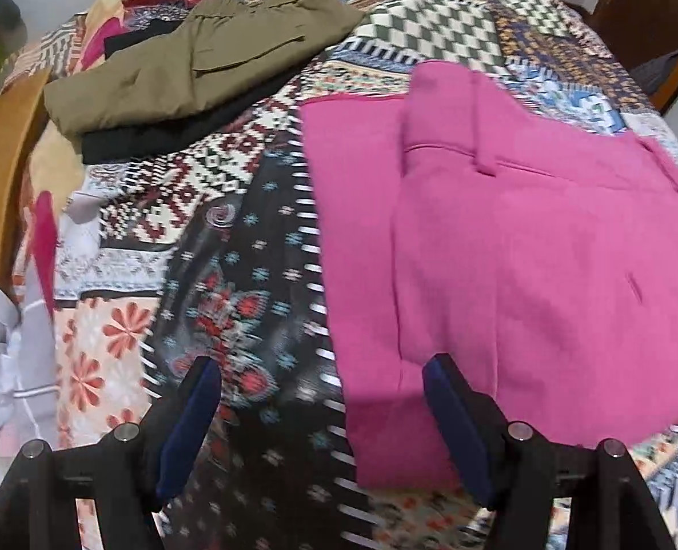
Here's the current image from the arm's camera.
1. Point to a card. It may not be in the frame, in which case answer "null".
null
2. At which pixel can you see a patchwork bedspread, and how far away, in centimetres? It may not be in the frame, in which case answer "null".
(x=254, y=270), 16.5 cm
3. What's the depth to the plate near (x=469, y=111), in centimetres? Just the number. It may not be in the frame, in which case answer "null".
null
4. So how far is the surface at (x=166, y=16) from the black garment near (x=163, y=137), in centimetres? Just the number. It may not be in the frame, in which case answer "null".
27.0
